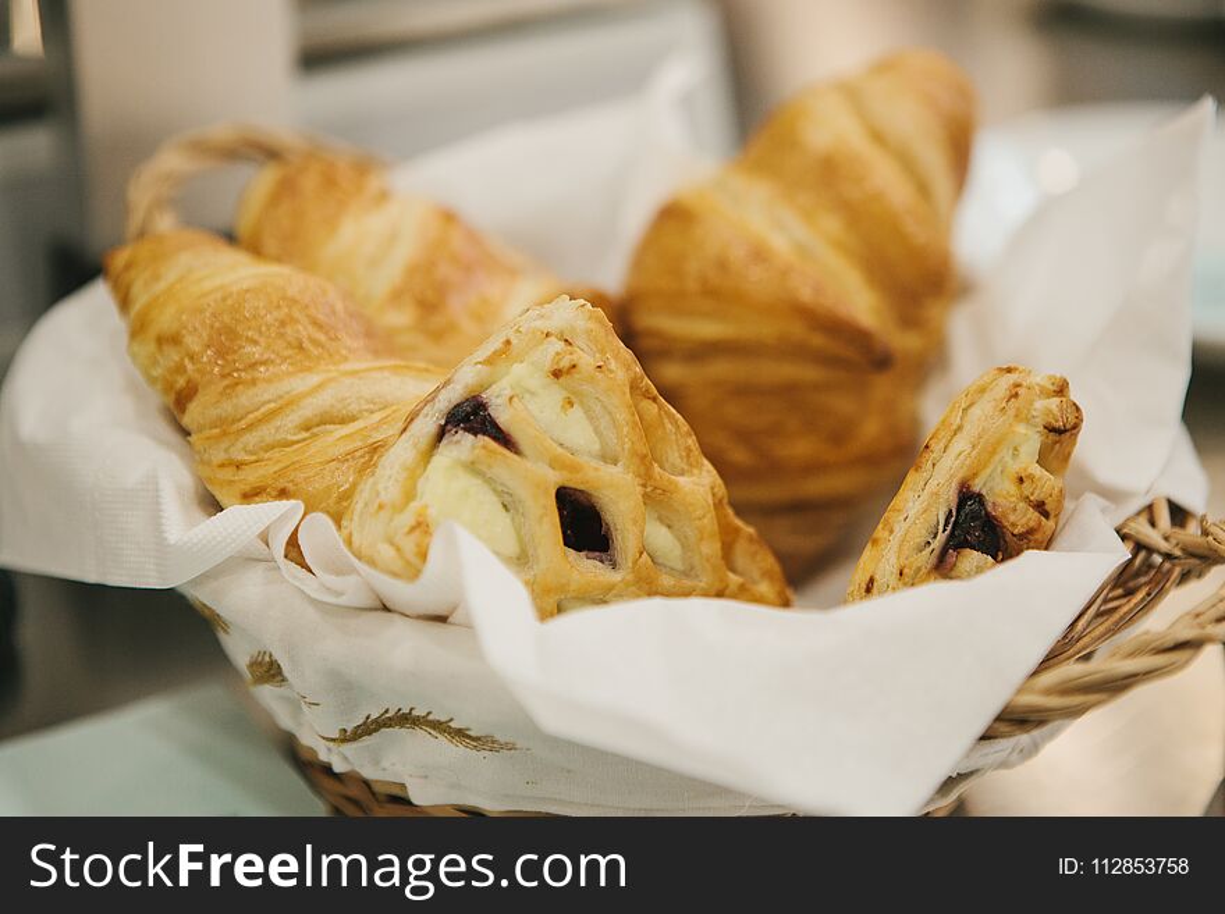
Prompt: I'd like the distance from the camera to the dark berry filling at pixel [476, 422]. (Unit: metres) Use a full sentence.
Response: In camera coordinates, the dark berry filling at pixel [476, 422] has a depth of 0.428 metres.

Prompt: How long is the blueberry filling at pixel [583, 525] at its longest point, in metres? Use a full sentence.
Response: The longest side of the blueberry filling at pixel [583, 525] is approximately 0.019 metres.

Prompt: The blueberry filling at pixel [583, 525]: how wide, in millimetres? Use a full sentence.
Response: To fit around the blueberry filling at pixel [583, 525], the fingers should spread 11 millimetres.

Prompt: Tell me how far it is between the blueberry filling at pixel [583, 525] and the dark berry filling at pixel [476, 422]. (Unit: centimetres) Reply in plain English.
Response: Straight-line distance, the blueberry filling at pixel [583, 525] to the dark berry filling at pixel [476, 422]: 3.7 centimetres.

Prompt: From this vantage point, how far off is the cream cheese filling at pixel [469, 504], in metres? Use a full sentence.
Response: The z-distance from the camera to the cream cheese filling at pixel [469, 504] is 0.429 metres.

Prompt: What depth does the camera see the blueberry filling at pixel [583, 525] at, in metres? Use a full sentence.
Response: In camera coordinates, the blueberry filling at pixel [583, 525] has a depth of 0.448 metres.

